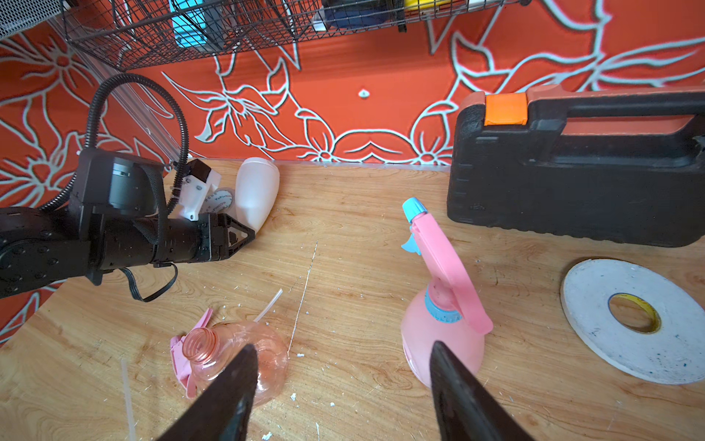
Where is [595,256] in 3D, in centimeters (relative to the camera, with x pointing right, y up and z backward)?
(32.6, -5.1, -32.1)

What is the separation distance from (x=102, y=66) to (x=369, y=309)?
0.782 meters

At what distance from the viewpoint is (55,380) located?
391 mm

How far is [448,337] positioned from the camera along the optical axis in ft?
0.654

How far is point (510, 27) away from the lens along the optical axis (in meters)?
0.324

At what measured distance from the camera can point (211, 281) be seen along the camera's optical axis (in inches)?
17.35

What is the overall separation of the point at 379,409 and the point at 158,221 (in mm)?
336

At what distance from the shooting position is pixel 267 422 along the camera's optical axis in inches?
11.56

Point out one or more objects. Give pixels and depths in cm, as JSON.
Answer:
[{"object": "pink bottle", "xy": [422, 334], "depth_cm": 21.8}, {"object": "black tool case", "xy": [572, 171], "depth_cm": 24.9}, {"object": "white tape roll", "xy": [629, 316], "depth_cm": 27.4}, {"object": "pink-and-blue nozzle", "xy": [438, 260], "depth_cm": 16.2}]

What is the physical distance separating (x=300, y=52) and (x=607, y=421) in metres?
0.584

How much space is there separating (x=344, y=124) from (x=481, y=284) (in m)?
0.364

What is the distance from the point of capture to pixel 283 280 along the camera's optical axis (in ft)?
1.336

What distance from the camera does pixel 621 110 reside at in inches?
8.14

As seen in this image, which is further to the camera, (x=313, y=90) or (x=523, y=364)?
(x=313, y=90)

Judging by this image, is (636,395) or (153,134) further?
(153,134)

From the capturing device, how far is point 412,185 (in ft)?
1.528

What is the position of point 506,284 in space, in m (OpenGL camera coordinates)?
(0.212, -0.085, -0.324)

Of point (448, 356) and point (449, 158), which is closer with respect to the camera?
point (448, 356)
